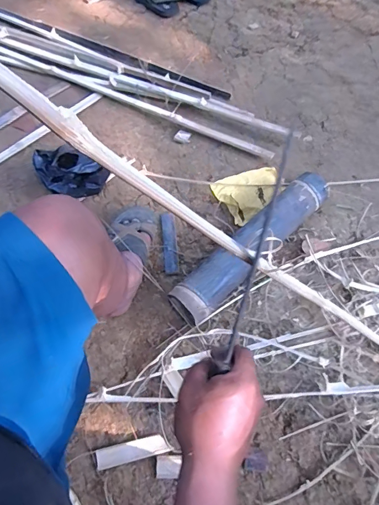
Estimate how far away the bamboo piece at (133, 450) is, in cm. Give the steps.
Opposite edges: (95, 461), (166, 442)
Actual span ≈ 13.6 cm
Apparent span = √((166 - 95)² + (461 - 442)²) = 73 px
Focal length ≈ 390 px
Depth = focal length · actual span / apparent span = 390 · 13.6 / 73 = 72.7 cm
